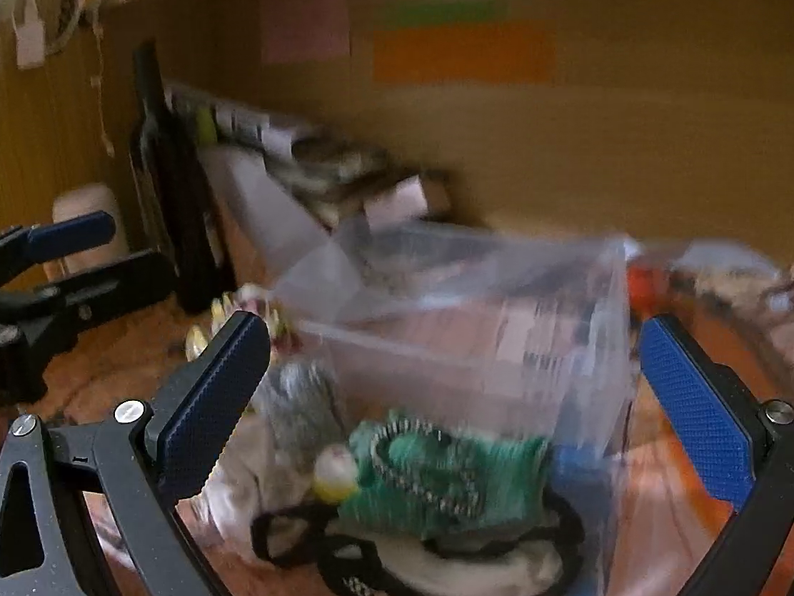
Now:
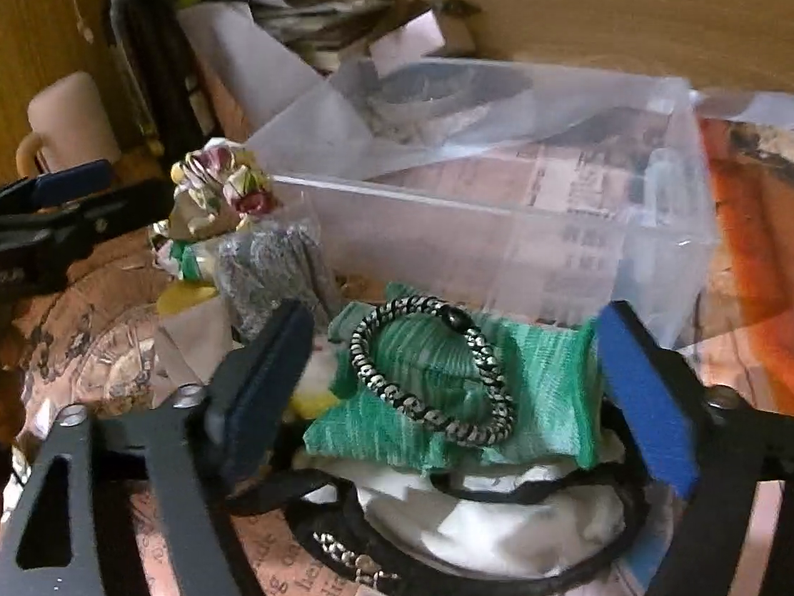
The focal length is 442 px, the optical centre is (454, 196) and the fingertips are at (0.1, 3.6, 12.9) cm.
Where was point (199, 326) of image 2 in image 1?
[249, 440]
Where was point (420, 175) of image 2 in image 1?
[405, 321]
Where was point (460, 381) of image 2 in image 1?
[446, 475]
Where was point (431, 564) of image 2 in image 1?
out of view
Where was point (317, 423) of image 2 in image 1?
[347, 502]
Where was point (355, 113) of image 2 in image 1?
[352, 265]
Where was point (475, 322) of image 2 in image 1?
[455, 437]
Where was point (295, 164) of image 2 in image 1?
[310, 310]
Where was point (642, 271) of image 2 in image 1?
[583, 399]
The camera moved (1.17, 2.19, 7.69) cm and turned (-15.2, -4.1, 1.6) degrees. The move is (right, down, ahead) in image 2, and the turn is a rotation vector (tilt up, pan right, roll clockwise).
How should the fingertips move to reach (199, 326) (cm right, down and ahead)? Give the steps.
Same point in image 1: (249, 440)
Lens distortion: noticeable, but triangulation still works here
Without the rotation = (249, 440) rotated by (15.2, 4.1, -1.6) degrees = (309, 304)
Parallax in x = 309 − 199 = 110 px
Pixels from centre = 309 − 454 = -145 px
Depth = (focal length × move right − pixels from centre × move ahead) / parallax = (442 × 1.17 − (-145) × 7.69) / 110 = (517.14 − (-1115.05)) / 110 = 1632.19 / 110 = 14.8 cm
Right of the camera ≈ -10.0 cm
Down from the camera ≈ 5.2 cm
From the fingertips = (right, down, depth) − fingertips = (-10.0, 5.2, 14.8) − (0.1, 3.6, 12.9) = (-10.1, 1.6, 1.9) cm
Between the fingers? no
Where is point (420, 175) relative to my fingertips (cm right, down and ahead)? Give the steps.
Same point in image 1: (405, 321)
Lens distortion: too large to triangulate
Depth ≈ 33.2 cm
Right of the camera = (x − centre x) × depth / focal length = (420 − 454) × 33.2 / 442 = -2.6 cm
Down from the camera = (y − centre y) × depth / focal length = (175 − 196) × 33.2 / 442 = -1.6 cm
From the fingertips = (right, down, depth) − fingertips = (-2.6, -1.6, 33.2) − (0.1, 3.6, 12.9) = (-2.7, -5.2, 20.3) cm
Between the fingers? no
